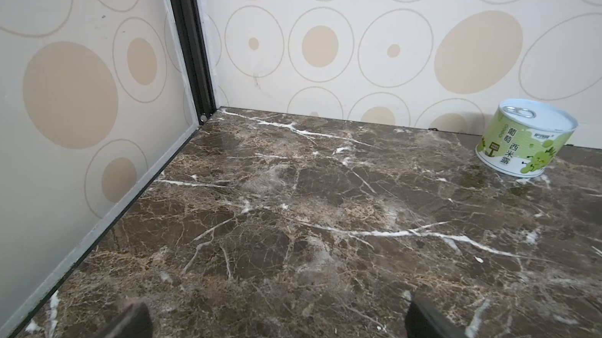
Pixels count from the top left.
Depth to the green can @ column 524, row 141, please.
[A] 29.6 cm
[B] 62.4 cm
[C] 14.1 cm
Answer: [A]
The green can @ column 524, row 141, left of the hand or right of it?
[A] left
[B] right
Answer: [B]
